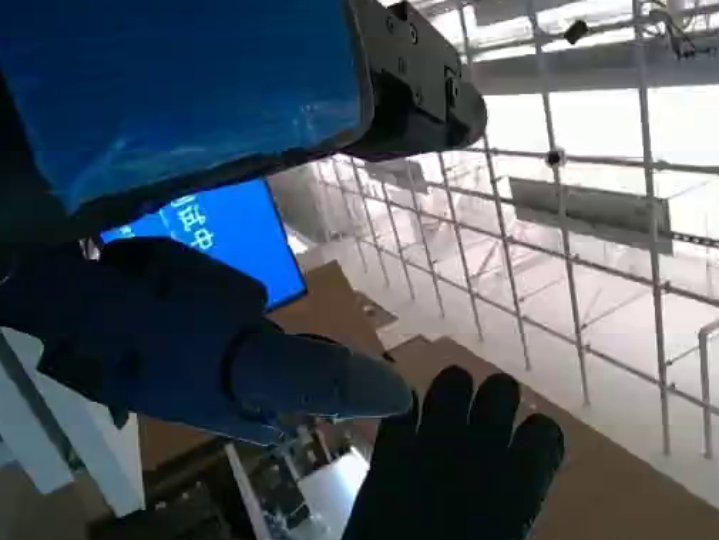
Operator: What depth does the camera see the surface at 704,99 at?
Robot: 246 centimeters
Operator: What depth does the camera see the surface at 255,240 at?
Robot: 124 centimeters
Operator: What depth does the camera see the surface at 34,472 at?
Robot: 98 centimeters
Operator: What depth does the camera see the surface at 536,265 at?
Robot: 389 centimeters
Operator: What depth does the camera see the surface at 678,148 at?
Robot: 260 centimeters
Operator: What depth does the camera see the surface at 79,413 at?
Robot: 96 centimeters
